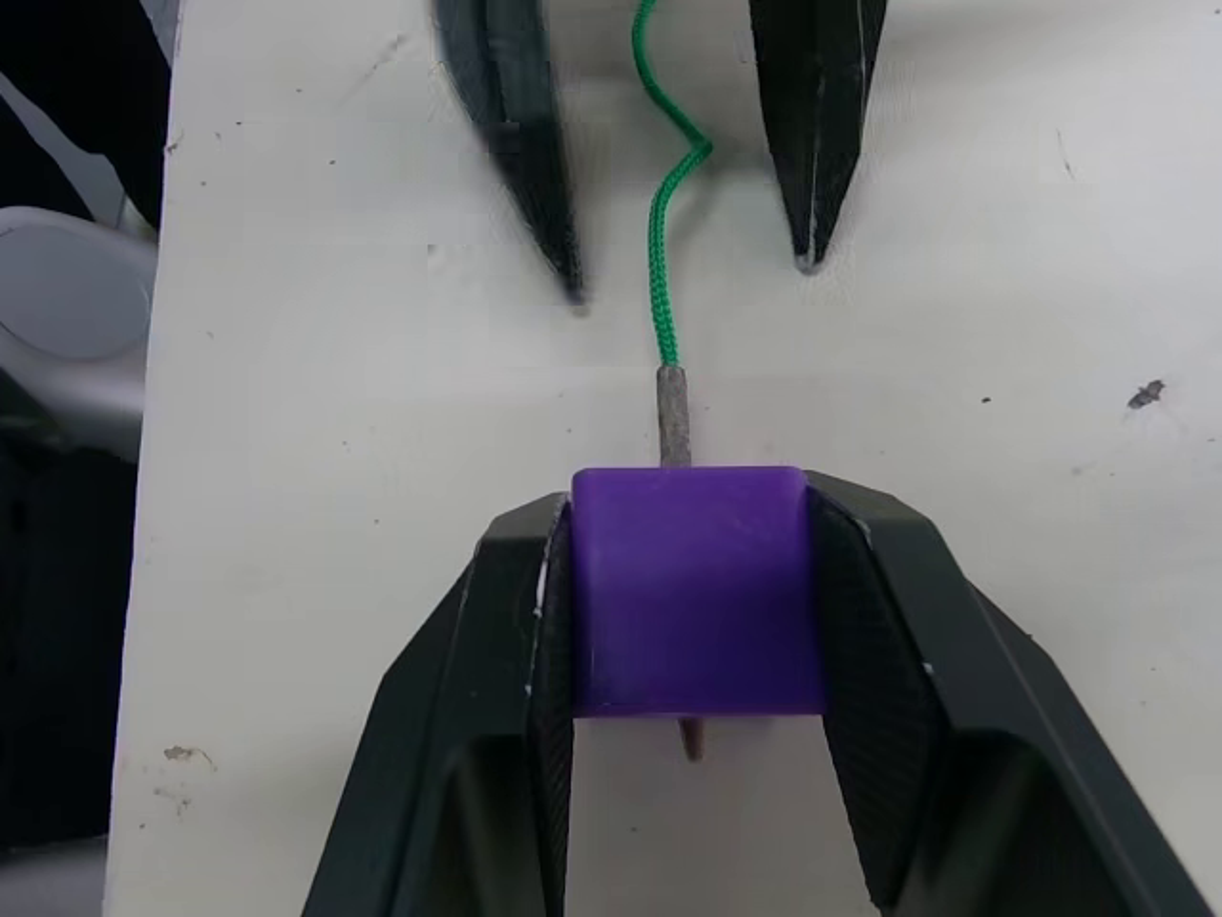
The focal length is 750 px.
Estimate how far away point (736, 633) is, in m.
0.08
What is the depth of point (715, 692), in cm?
7.9
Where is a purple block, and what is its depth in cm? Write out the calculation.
Position in the image: (699, 591)
Endpoints: (693, 468), (700, 716)
Apparent size = √((700 − 693)² + (716 − 468)²) = 248 px
Real size ≈ 2.7 cm
Depth = focal length × real size ÷ apparent size = 750 × 2.7 ÷ 248 = 8.2 cm
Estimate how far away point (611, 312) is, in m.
0.13
